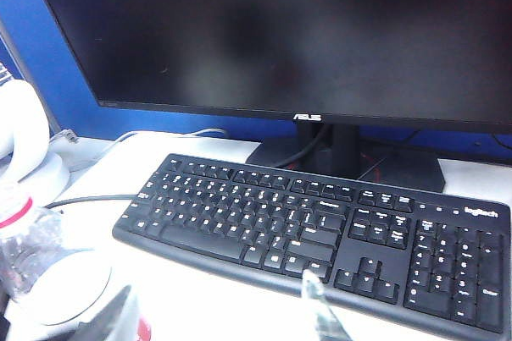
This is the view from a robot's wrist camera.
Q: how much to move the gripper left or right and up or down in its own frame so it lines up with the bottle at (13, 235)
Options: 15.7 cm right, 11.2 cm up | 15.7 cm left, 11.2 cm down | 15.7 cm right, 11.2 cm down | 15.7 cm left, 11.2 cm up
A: 15.7 cm left, 11.2 cm down
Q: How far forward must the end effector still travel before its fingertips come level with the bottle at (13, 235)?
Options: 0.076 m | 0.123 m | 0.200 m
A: 0.123 m
